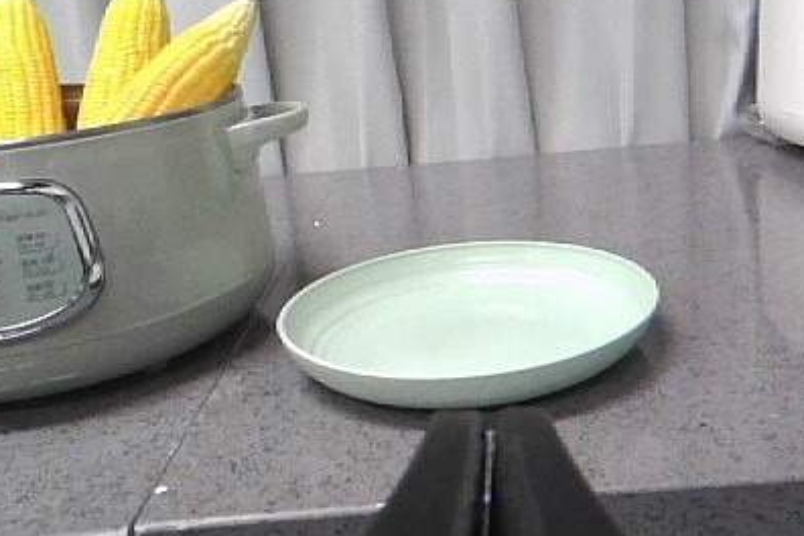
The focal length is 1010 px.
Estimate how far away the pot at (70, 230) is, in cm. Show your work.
True size ≈ 12.1 cm
Opposite edges: (53, 134), (98, 379)
Size in the image = √((98 - 53)² + (379 - 134)²) = 249 px
Distance from the camera = focal length × true size / size in the image = 1010 × 12.1 / 249 = 49.1 cm
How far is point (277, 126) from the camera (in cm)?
55.1
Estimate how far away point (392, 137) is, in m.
1.001
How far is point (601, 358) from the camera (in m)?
0.458
